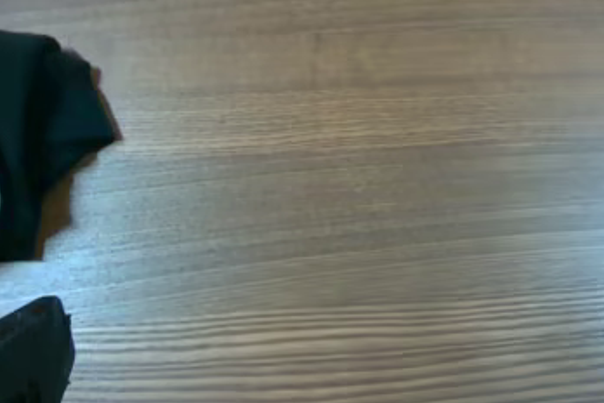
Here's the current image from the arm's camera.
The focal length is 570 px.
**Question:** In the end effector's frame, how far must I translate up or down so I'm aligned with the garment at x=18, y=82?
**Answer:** Down by 68 millimeters.

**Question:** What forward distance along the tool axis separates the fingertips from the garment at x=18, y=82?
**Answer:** Around 282 millimeters.

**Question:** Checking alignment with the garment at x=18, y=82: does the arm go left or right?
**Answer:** Left.

